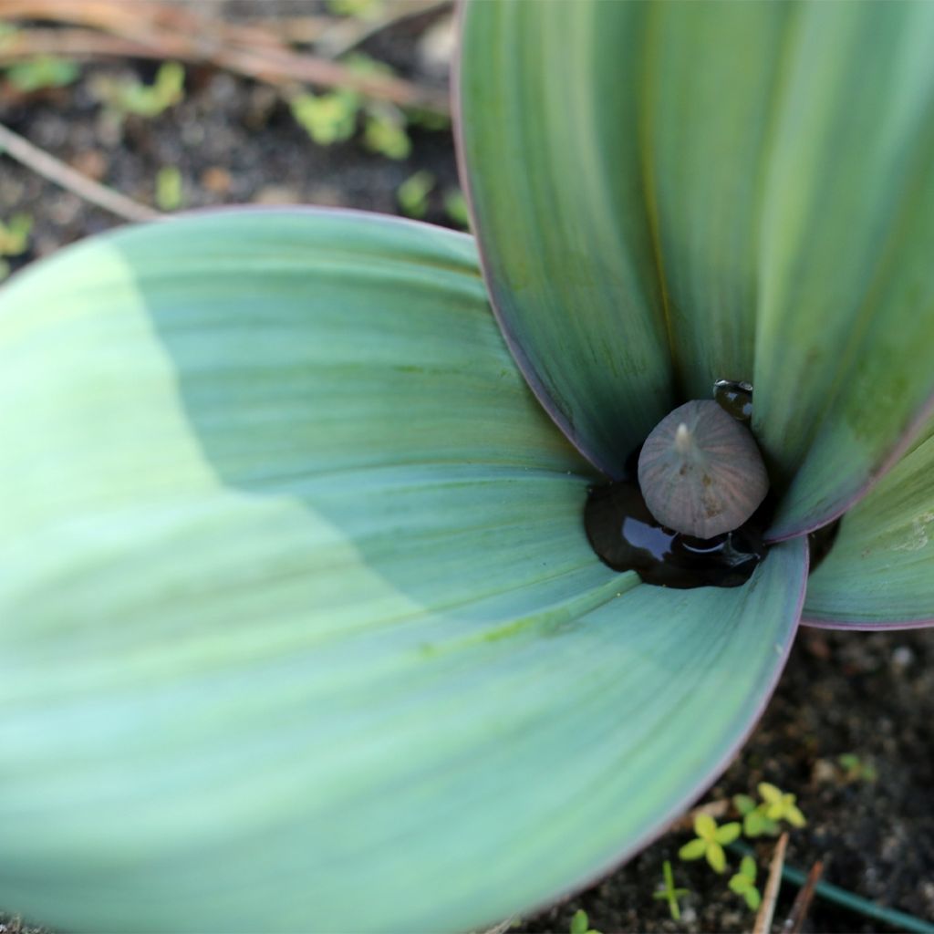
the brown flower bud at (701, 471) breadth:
2.1cm.
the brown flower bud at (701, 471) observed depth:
26.7cm.
